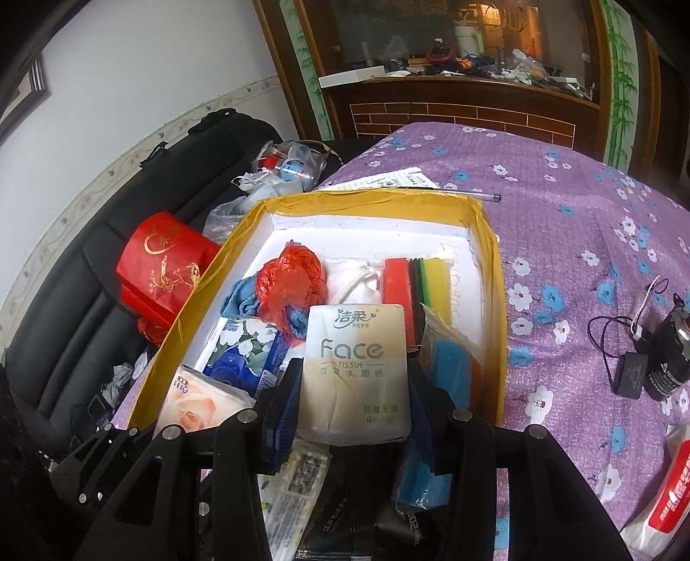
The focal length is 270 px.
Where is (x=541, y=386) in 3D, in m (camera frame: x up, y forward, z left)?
(-0.057, 0.129, -0.121)

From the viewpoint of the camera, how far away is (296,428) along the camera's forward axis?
0.319ft

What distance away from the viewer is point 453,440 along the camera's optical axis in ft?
0.23

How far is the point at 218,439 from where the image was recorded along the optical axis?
64 mm

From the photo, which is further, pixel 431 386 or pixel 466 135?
pixel 466 135

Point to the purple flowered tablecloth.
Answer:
[582, 225]

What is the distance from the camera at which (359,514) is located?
0.288ft

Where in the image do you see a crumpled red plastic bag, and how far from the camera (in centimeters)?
(289, 281), 15.7 centimeters

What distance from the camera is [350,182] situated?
31.8 centimetres

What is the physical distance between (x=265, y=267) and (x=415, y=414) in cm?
16.1

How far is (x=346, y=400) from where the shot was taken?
0.339 ft

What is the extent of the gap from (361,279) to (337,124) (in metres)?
1.29

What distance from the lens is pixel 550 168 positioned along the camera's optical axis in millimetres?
293

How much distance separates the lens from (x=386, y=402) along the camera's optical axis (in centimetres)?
10.1

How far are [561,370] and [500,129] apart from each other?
3.247 ft

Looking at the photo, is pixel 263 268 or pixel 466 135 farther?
pixel 466 135

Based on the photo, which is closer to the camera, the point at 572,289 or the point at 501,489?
the point at 501,489

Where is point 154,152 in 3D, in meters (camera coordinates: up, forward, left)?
(0.638, 0.796, 0.870)

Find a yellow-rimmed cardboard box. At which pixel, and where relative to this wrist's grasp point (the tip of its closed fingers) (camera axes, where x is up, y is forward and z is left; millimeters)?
[492, 276], offset (50, 30, -93)

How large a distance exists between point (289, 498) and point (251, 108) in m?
1.66
